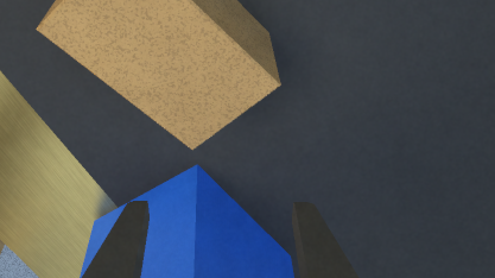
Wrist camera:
[request] How far away from the fingertips is the box near 163,32 (centimetres)?
[reply] The box near 163,32 is located 6 centimeters from the end effector's fingertips.
[request] Which of the point at 248,244 or the point at 429,231 is nearest the gripper's fingertips?
[reply] From the fingertips, the nearer of the point at 248,244 and the point at 429,231 is the point at 248,244.
